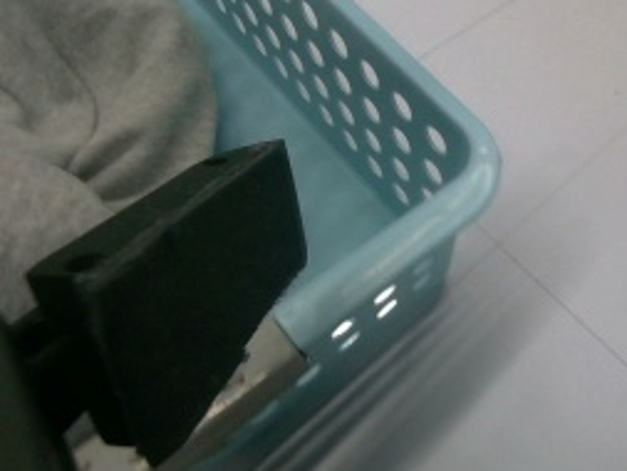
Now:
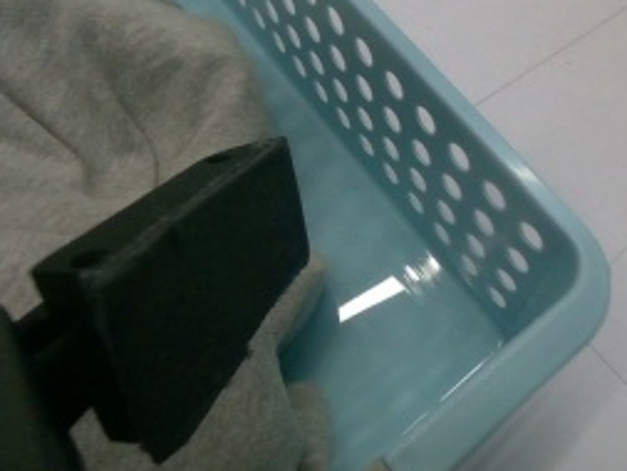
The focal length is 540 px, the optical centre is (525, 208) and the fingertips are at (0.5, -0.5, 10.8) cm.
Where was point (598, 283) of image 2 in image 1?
[488, 169]
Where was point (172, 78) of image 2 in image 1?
[106, 27]
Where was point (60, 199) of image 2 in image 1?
[5, 139]
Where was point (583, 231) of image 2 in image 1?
[482, 130]
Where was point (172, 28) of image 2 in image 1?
out of view
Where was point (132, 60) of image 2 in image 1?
[66, 10]
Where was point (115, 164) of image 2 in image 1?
[55, 111]
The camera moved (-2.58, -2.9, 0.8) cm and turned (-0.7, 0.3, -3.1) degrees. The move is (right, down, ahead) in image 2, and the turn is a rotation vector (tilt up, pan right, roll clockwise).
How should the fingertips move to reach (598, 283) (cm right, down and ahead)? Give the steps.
Same point in image 1: (488, 169)
Lens distortion: small
Corrected for the turn = (488, 169) rotated by (0.7, -0.3, 3.1) degrees = (487, 160)
Disparity in y = 160 - 283 = -123 px
Pixels from centre = 160 - 208 = -48 px
Depth = (focal length · move down - pixels from centre · move ahead) / disparity = (540 · (-2.9) - (-48) · 0.8) / (-123) = (-1566 - (-38.4)) / (-123) = -1527.6 / (-123) = 12.4 cm
Right of the camera = (x - centre x) · depth / focal length = (598 - 525) · 12.4 / 540 = 1.7 cm
Down from the camera = (y - centre y) · depth / focal length = (283 - 208) · 12.4 / 540 = 1.7 cm
Offset = (right, down, depth) - fingertips = (1.7, 1.7, 12.4) - (0.5, -0.5, 10.8) = (1.2, 2.2, 1.6) cm
Between the fingers? no
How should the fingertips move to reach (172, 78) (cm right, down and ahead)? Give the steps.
Same point in image 1: (106, 27)
Lens distortion: small
Corrected for the turn = (106, 27) rotated by (0.7, -0.3, 3.1) degrees = (110, -4)
Disparity in y = -4 - 78 = -82 px
Pixels from centre = -4 - 208 = -212 px
Depth = (focal length · move down - pixels from centre · move ahead) / disparity = (540 · (-2.9) - (-212) · 0.8) / (-82) = (-1566 - (-169.6)) / (-82) = -1396.4 / (-82) = 17.0 cm
Right of the camera = (x - centre x) · depth / focal length = (172 - 525) · 17.0 / 540 = -11.1 cm
Down from the camera = (y - centre y) · depth / focal length = (78 - 208) · 17.0 / 540 = -4.1 cm
Offset = (right, down, depth) - fingertips = (-11.1, -4.1, 17.0) - (0.5, -0.5, 10.8) = (-11.6, -3.6, 6.2) cm
Between the fingers? no
